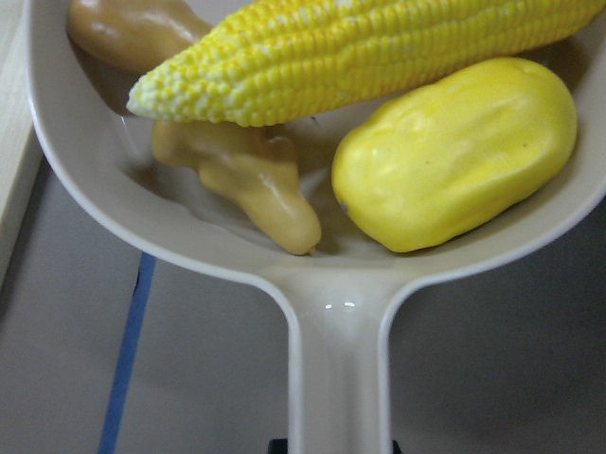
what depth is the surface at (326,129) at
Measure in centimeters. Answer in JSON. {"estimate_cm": 20}
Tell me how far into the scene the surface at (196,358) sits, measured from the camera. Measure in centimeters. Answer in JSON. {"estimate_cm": 23}
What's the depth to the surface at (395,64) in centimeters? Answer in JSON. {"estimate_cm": 16}
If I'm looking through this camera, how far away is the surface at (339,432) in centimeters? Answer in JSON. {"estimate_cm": 13}
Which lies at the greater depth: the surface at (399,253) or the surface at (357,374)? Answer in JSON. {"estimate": "surface at (399,253)"}
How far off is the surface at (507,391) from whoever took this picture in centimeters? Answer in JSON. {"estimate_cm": 22}
